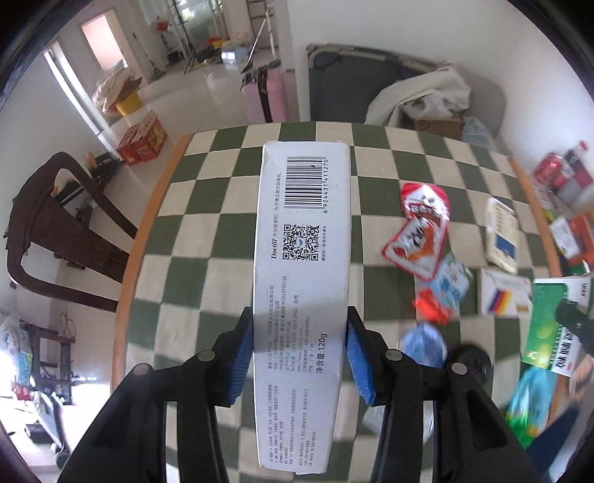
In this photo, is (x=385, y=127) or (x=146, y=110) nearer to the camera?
(x=385, y=127)

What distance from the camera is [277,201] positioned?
10.7 cm

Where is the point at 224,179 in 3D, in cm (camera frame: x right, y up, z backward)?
(-13.8, 13.5, -39.1)

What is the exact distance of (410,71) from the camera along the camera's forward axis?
0.669m

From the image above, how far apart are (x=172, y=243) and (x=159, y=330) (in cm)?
14.7

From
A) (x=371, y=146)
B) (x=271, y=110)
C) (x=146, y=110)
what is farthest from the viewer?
(x=146, y=110)

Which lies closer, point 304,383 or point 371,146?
point 304,383

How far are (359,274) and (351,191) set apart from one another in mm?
142

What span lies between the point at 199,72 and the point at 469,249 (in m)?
3.677

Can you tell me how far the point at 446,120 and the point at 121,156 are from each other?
2352 mm

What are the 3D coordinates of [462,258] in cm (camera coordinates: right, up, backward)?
(26.3, -1.0, -29.9)

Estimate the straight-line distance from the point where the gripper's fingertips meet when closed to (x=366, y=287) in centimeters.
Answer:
19.1

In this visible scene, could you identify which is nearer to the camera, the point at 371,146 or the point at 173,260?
the point at 173,260

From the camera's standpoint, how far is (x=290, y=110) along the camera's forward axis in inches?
49.83

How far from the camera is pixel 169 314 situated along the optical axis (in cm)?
29.9

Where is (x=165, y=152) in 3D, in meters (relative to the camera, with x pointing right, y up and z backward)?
(-1.143, 0.851, -1.554)

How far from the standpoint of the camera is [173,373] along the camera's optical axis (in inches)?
2.61

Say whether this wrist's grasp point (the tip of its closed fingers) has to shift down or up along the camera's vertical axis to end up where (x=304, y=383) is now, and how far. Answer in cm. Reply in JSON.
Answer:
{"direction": "down", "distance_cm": 3.0}

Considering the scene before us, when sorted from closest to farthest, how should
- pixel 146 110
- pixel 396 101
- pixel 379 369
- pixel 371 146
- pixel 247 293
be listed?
pixel 379 369, pixel 247 293, pixel 371 146, pixel 396 101, pixel 146 110

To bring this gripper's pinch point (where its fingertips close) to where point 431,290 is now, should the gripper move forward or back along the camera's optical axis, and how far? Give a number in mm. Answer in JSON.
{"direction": "forward", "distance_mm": 133}

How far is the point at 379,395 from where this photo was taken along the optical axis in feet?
0.200

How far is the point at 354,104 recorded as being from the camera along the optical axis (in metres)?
0.919

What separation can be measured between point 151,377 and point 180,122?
2.376 meters

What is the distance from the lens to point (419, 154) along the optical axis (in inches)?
15.35

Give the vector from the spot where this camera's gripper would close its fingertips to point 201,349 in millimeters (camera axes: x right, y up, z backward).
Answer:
(-138, -101, -146)

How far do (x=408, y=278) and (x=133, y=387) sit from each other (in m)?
0.324

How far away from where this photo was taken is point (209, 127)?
161.1cm
